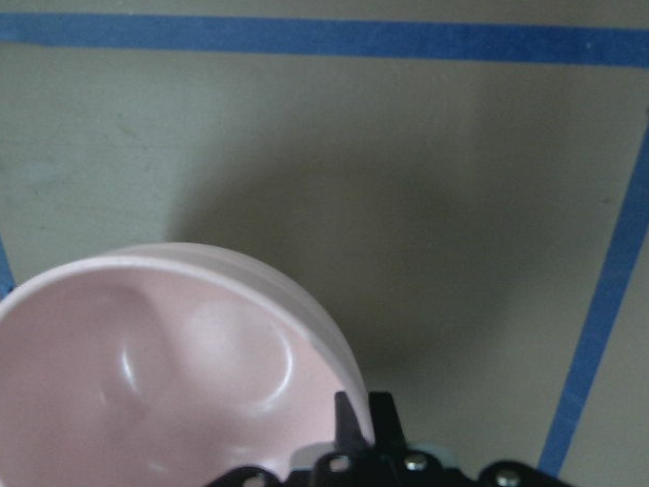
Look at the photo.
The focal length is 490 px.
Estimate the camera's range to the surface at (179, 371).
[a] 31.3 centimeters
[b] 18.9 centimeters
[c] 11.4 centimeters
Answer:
[b]
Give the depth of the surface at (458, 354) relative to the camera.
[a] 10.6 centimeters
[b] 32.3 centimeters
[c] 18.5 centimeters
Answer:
[c]
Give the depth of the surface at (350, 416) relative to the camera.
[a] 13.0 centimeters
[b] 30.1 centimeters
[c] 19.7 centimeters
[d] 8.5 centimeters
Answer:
[a]
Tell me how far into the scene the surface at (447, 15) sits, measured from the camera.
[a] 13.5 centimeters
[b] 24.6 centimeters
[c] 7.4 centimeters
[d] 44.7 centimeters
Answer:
[a]
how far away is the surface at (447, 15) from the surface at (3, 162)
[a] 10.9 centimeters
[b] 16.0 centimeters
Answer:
[b]
